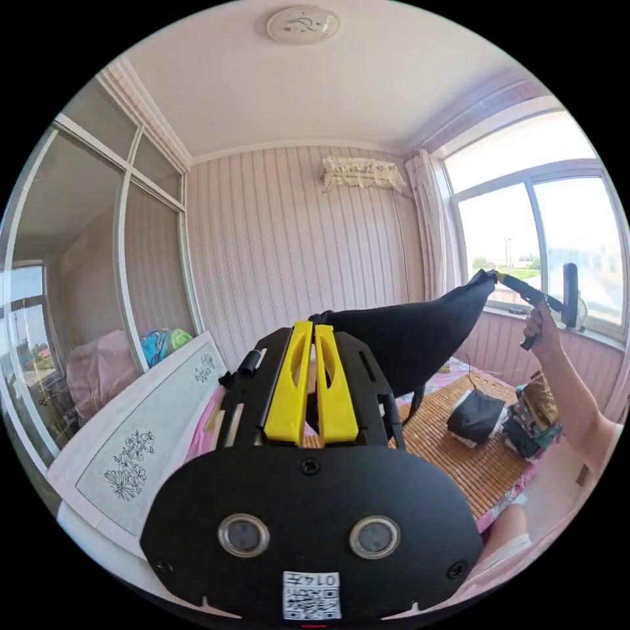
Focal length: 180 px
Find the depth of the point at <311, 279>. I need it in feet.
7.3 feet
Tell me how far into the scene the point at <302, 277> sits, measured from the camera. I need it in feet.
7.2 feet
For this image, determine the depth of the point at <210, 411>. I need it in feet.
4.7 feet
What's the range from the camera to the point at <199, 270>, in feet?
6.4 feet
How far do you reckon the point at <302, 277> is from the point at <210, 411>, in feet?
5.8 feet
Please report the distance between the lens and the point at <191, 285>. I need it in feet.
6.3 feet
What's the spatial distance between the point at <217, 336> and the point at <191, 285>, in feet?
2.4 feet
